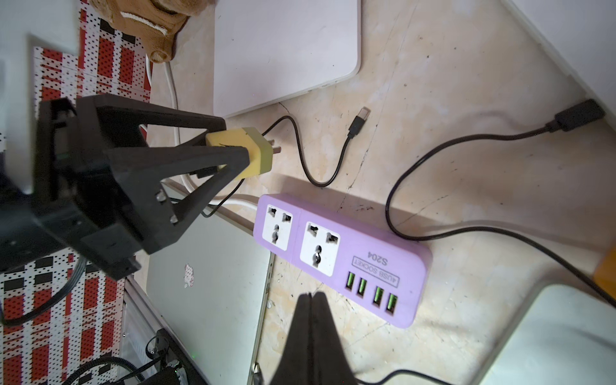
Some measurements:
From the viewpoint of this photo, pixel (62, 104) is 13.8 cm away.
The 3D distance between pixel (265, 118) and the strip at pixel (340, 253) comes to 17.6 cm.
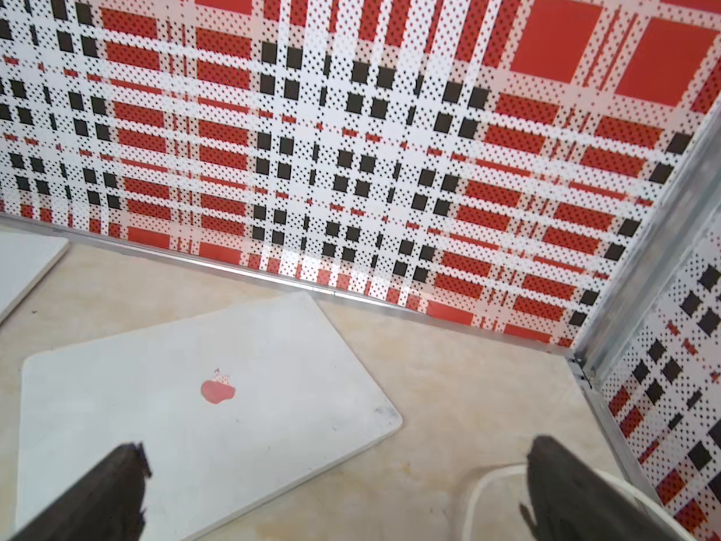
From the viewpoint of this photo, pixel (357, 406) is 40.3 cm away.
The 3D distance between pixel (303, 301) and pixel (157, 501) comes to 28.2 cm.
